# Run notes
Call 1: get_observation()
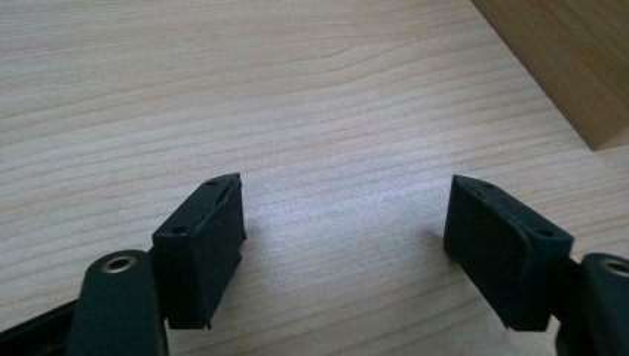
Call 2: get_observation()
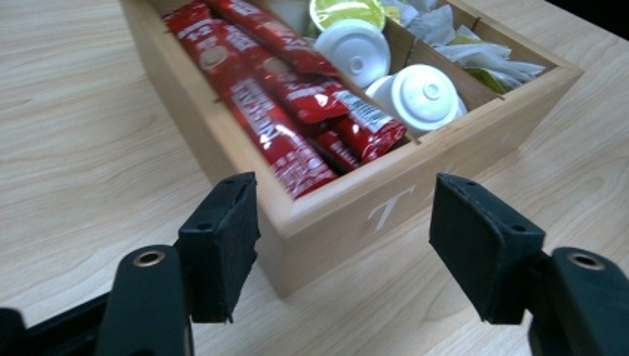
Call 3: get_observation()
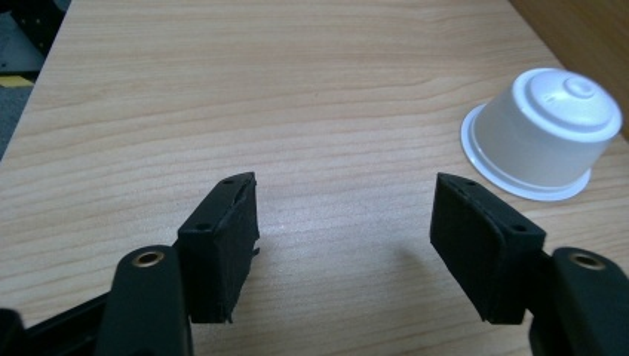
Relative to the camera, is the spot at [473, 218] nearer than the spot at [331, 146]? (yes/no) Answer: Yes.
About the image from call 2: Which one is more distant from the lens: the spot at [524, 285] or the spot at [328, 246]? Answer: The spot at [328, 246].
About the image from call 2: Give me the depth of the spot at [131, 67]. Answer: 11 in.
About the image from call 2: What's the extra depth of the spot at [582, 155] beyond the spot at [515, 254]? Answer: 8 in.
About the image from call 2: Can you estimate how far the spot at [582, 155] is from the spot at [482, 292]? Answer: 11 in.
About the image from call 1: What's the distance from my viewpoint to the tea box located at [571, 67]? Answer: 5 in.
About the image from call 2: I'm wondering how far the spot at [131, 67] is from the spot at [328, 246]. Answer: 10 in.
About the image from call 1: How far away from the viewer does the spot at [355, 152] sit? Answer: 5 in.
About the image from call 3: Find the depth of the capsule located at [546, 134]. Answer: 4 in.
